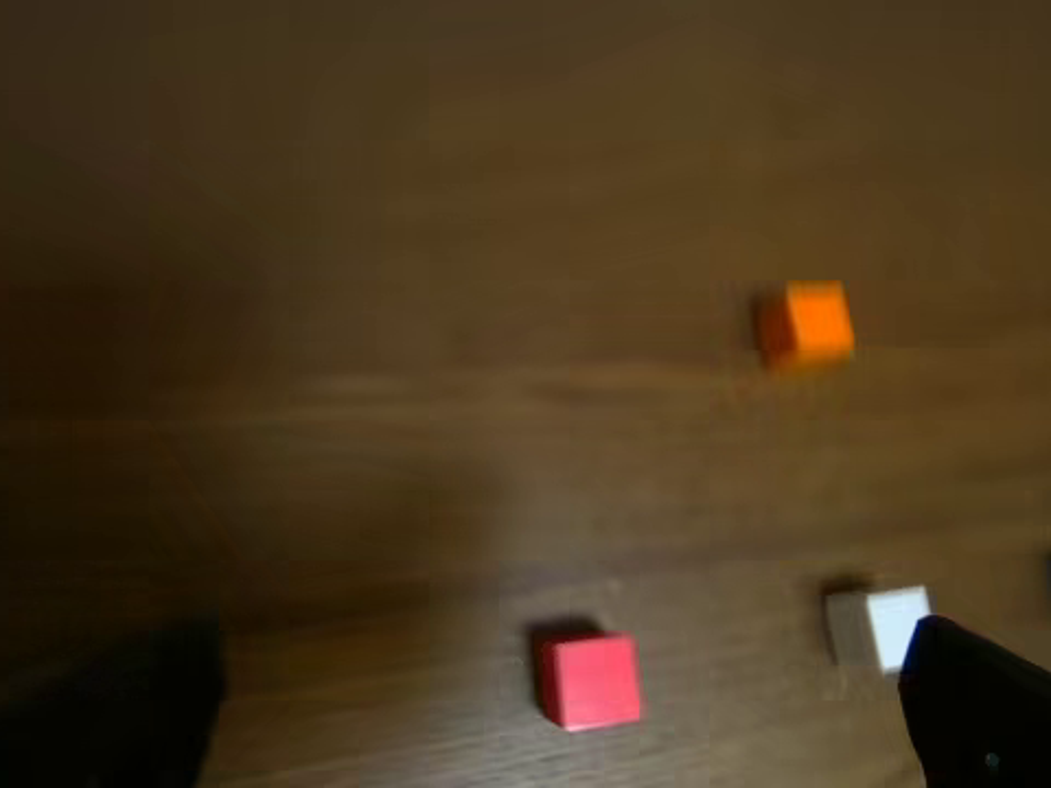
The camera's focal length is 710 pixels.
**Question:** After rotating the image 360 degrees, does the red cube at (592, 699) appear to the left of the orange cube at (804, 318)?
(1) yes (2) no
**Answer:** (1)

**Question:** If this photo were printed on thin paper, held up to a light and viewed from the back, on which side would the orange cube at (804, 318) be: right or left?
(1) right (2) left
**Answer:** (2)

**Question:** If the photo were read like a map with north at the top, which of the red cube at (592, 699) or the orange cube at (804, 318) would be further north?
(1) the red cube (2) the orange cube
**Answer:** (2)

